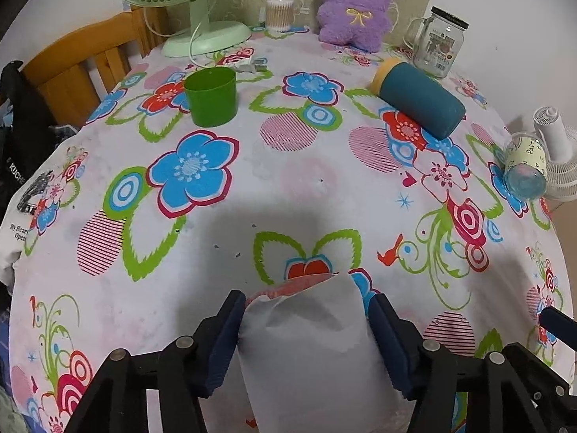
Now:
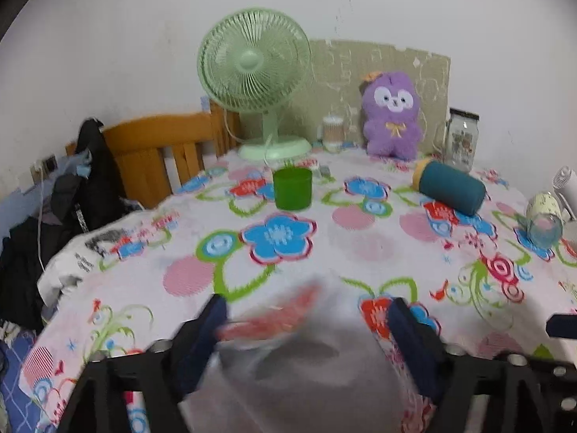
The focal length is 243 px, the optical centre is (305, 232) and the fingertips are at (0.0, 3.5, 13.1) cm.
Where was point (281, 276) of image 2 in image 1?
[192, 233]
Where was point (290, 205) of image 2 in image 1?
[208, 120]
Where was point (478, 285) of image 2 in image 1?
[438, 244]
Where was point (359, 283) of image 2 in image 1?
[287, 239]
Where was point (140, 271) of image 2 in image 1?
[58, 247]
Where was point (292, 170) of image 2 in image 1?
[214, 72]
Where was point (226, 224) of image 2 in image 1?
[134, 159]
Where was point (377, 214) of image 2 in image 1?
[320, 126]
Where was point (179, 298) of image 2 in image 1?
[95, 279]
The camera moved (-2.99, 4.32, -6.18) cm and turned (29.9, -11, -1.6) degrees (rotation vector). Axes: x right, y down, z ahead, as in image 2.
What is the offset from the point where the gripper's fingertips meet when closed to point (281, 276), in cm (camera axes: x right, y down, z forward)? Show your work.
In image 1: (192, 233)
Lens distortion: small
With the camera's turn undone = (192, 233) rotated by (-29.9, 11, 1.6) degrees = (232, 365)
Parallax in y = 365 - 276 = 89 px
Pixels from centre = 365 - 232 = 133 px
Depth = (focal length * move down - pixels from centre * move ahead) / parallax = (243 * 4.32 - 133 * (-6.18)) / 89 = (1049.76 - (-821.94)) / 89 = 1871.7 / 89 = 21.0 cm
Right of the camera = (x - centre x) * depth / focal length = (281 - 305) * 21.0 / 243 = -2.1 cm
Down from the camera = (y - centre y) * depth / focal length = (276 - 232) * 21.0 / 243 = 3.8 cm
Offset = (right, down, depth) - fingertips = (-2.1, 3.8, 21.0) - (0.0, 3.5, 13.1) = (-2.1, 0.3, 7.9) cm
Between the fingers? no
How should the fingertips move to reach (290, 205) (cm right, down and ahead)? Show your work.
In image 1: (208, 120)
Lens distortion: too large to triangulate
Depth: about 30.6 cm
Right of the camera = (x - centre x) * depth / focal length = (290 - 305) * 30.6 / 243 = -1.9 cm
Down from the camera = (y - centre y) * depth / focal length = (205 - 232) * 30.6 / 243 = -3.4 cm
Offset = (right, down, depth) - fingertips = (-1.9, -3.4, 30.6) - (0.0, 3.5, 13.1) = (-1.9, -6.9, 17.5) cm
Between the fingers? no
